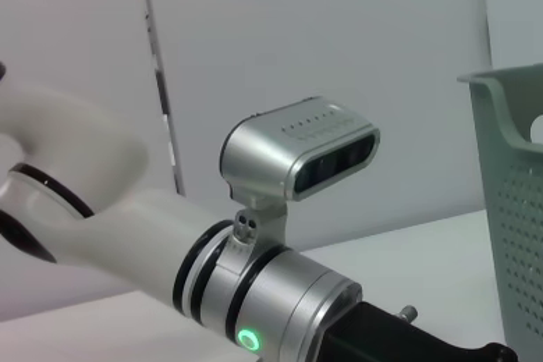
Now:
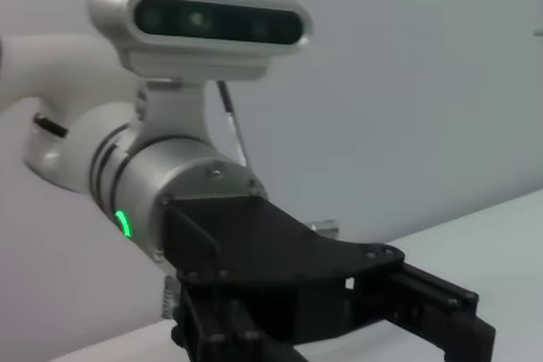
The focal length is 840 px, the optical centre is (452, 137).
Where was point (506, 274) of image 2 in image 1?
[409, 289]
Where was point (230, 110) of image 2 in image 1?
[166, 112]
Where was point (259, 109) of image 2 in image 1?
[195, 113]
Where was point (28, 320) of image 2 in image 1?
out of view
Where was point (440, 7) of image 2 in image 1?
[375, 40]
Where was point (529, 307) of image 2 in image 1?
[427, 318]
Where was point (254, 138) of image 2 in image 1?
[186, 140]
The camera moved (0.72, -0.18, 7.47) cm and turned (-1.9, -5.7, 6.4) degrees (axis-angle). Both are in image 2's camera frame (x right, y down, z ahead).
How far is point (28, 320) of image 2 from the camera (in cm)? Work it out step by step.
In image 1: out of view, so can't triangulate
Depth ≈ 76.6 cm
